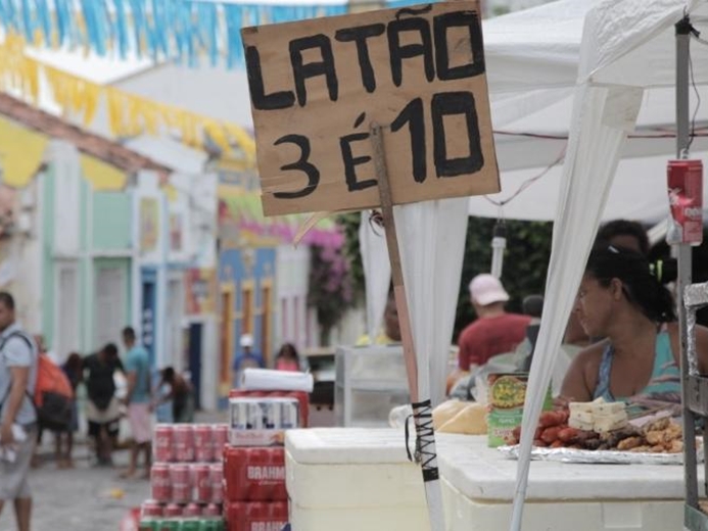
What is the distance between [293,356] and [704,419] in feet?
95.5

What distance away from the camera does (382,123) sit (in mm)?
8369

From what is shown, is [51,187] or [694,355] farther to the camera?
[51,187]

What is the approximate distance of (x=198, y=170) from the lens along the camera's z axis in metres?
74.6

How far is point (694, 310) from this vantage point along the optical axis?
7430 millimetres

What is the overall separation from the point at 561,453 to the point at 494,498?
0.93 metres

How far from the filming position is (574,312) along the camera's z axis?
13.3 metres

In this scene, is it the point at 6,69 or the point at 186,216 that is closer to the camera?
the point at 6,69

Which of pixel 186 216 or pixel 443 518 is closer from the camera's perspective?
pixel 443 518

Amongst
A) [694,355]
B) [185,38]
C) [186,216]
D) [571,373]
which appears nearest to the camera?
[694,355]

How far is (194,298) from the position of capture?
70.7 m

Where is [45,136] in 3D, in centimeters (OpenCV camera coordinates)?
(-589, -247, 5635)

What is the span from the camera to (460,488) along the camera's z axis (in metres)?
8.12

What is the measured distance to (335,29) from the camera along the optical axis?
8393 millimetres

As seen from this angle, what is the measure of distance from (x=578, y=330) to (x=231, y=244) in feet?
202

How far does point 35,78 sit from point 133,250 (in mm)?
30367

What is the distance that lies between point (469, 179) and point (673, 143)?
302 inches

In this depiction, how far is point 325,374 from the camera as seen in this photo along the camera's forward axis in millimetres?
31721

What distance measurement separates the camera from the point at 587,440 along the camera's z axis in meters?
8.88

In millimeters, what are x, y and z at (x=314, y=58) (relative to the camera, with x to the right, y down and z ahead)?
(-113, -588, 8399)

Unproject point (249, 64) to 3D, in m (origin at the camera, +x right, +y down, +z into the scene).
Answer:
(-0.30, -0.57, 8.42)

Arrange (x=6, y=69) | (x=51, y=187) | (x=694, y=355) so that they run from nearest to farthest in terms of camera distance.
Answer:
(x=694, y=355) → (x=6, y=69) → (x=51, y=187)

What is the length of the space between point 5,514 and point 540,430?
61.2 feet
